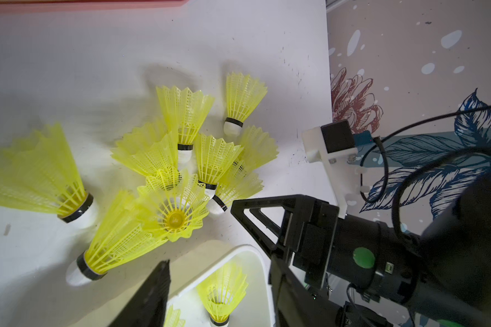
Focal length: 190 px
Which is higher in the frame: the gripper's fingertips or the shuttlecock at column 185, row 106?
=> In the frame, the shuttlecock at column 185, row 106 appears higher than the gripper's fingertips.
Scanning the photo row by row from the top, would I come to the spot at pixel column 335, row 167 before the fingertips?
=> Yes.
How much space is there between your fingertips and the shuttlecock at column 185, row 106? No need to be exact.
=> I estimate 14 cm.
